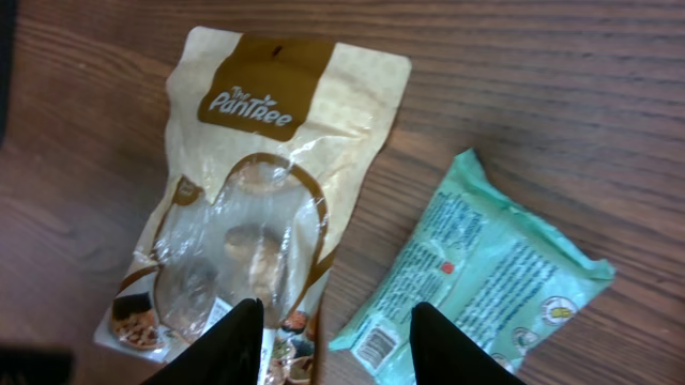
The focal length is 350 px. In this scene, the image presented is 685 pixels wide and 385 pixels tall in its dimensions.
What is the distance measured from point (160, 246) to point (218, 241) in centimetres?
5.2

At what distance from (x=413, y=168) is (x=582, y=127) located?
0.255 ft

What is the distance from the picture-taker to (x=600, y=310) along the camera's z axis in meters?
0.155

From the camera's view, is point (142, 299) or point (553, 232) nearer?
point (553, 232)

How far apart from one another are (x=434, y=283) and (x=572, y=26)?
0.433ft

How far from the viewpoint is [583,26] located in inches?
5.99

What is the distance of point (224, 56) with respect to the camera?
22.5 cm

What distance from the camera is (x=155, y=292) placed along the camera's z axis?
228 mm

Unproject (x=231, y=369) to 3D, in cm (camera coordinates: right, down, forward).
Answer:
(-2.2, 3.7, 7.1)

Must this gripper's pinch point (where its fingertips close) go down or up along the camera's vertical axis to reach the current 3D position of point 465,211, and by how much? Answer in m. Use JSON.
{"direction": "up", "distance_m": 0.026}

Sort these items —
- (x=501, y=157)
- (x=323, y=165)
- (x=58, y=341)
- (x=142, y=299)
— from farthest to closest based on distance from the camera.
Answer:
(x=58, y=341) > (x=142, y=299) > (x=323, y=165) > (x=501, y=157)

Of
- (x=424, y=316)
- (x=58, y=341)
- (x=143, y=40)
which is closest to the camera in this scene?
(x=424, y=316)

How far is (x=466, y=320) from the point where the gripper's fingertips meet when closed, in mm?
85

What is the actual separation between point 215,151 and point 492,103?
15.6 cm

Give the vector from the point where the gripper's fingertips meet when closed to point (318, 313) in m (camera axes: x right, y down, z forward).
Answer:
(-0.013, 0.040, 0.117)

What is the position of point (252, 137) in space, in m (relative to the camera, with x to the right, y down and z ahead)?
(-0.049, -0.030, 0.195)

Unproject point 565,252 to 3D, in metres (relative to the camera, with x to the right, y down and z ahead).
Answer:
(0.087, 0.024, 0.133)

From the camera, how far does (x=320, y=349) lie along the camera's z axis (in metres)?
0.213

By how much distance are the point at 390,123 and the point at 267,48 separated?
0.092 meters

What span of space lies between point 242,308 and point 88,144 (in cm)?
28.9

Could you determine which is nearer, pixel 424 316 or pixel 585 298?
pixel 424 316

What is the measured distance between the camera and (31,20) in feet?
1.029

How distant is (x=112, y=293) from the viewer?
0.950ft

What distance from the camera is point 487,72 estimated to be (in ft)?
0.553

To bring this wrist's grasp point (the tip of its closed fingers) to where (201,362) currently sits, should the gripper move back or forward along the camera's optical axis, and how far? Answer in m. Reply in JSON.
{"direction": "back", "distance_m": 0.034}

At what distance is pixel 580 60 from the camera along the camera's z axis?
0.153m

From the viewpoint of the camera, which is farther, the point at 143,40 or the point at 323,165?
the point at 143,40
